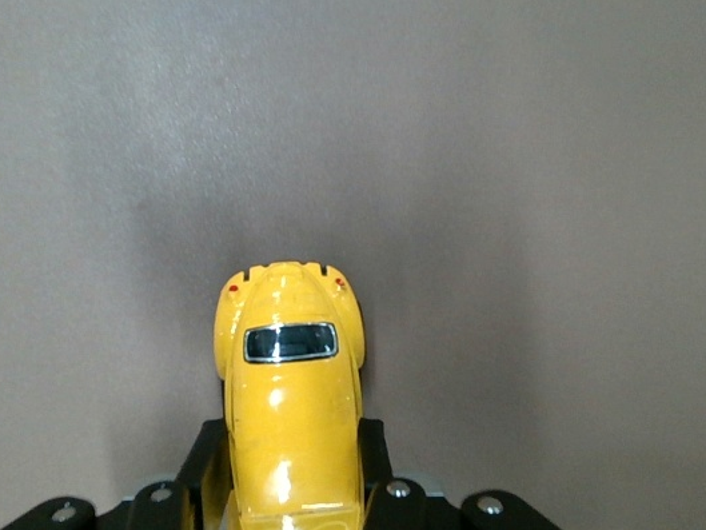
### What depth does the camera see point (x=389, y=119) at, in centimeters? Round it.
18 cm

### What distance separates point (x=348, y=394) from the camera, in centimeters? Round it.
14 cm

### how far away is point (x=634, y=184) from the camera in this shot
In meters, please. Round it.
0.19 m

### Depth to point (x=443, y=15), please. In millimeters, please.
178 mm

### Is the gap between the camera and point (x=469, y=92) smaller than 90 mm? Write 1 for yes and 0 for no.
0

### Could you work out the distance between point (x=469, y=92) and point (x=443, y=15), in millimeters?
28 mm

